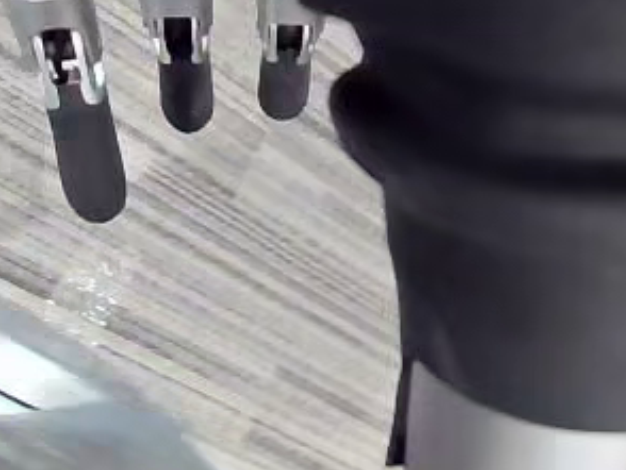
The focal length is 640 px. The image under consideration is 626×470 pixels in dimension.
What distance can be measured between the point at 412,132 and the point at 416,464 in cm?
4.5

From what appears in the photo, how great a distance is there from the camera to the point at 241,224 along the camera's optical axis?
0.646 m

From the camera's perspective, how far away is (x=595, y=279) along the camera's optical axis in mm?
60

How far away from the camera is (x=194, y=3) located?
0.487 ft

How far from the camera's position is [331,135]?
68.8 cm

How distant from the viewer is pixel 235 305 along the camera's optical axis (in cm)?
64.7

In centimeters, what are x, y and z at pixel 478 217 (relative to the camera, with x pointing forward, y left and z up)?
(6.2, -1.5, 0.2)

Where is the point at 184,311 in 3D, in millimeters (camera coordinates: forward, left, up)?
(622, 126, -74)

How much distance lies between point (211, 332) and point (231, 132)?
0.655ft

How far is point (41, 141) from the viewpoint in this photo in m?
0.552

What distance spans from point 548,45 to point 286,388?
0.650 m

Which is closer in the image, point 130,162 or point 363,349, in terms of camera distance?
point 130,162

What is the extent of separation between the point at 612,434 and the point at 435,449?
0.020 metres

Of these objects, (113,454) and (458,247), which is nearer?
(458,247)

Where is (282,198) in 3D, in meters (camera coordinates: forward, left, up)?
(0.665, 0.033, 0.038)

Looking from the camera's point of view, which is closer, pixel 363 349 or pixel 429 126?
pixel 429 126

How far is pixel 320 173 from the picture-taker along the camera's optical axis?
0.684 metres

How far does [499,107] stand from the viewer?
0.186ft

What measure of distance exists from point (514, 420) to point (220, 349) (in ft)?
1.931

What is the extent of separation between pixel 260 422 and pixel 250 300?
0.124 meters

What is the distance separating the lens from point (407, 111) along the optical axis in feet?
0.206

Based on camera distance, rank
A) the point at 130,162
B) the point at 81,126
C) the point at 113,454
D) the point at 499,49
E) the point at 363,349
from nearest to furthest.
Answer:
the point at 499,49
the point at 81,126
the point at 113,454
the point at 130,162
the point at 363,349

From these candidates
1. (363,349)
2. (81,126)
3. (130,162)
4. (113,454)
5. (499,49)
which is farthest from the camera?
(363,349)
